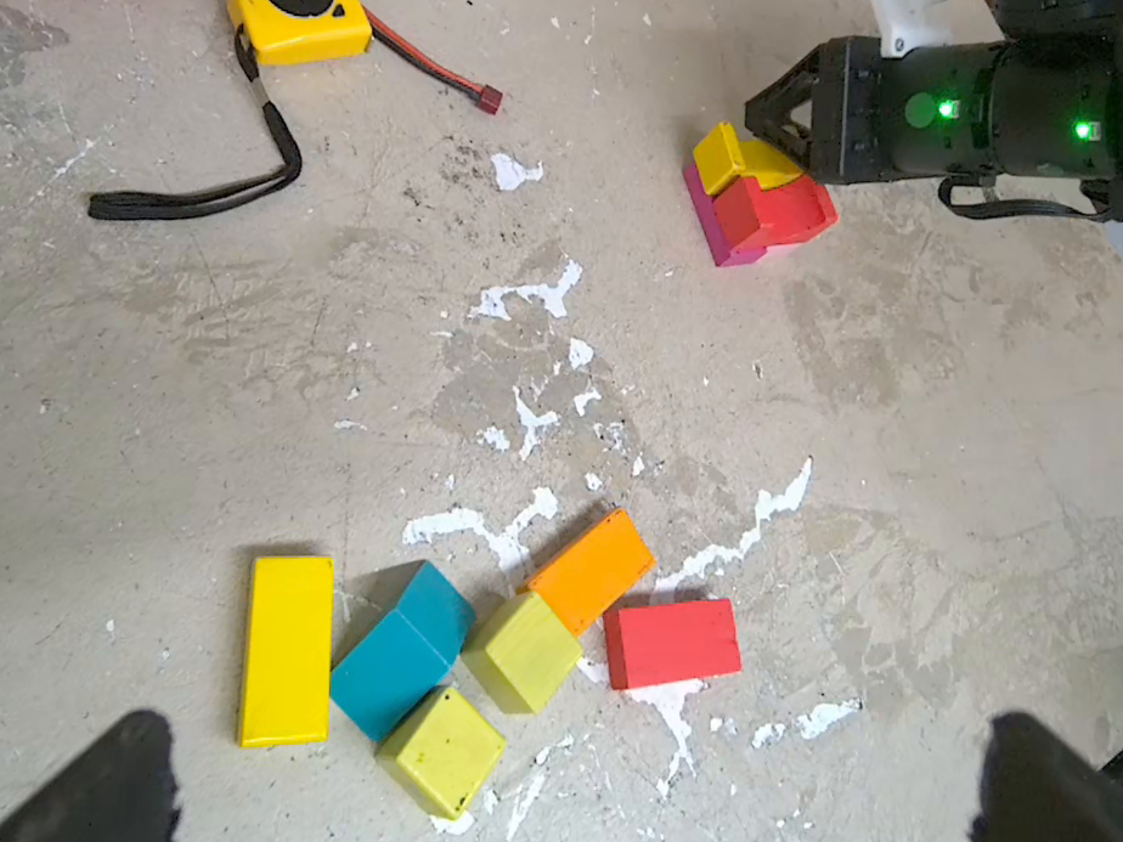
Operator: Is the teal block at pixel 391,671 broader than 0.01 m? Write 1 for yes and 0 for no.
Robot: 1
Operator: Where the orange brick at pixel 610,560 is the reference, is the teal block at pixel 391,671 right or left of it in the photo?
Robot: Left.
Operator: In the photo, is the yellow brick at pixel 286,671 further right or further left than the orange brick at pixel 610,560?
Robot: Left.
